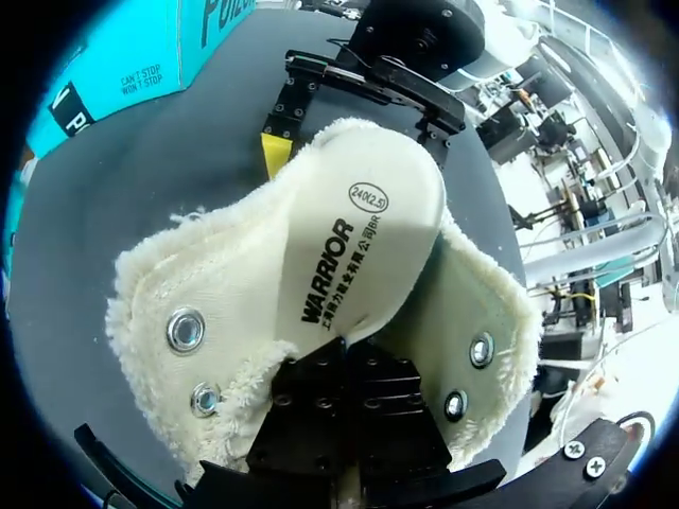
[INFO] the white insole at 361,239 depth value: 9.7cm
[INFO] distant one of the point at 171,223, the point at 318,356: the point at 171,223
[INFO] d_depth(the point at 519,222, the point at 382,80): 68.2cm
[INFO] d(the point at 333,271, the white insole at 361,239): 2.0cm
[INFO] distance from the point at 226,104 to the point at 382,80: 13.0cm
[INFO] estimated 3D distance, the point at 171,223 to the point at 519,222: 115.5cm
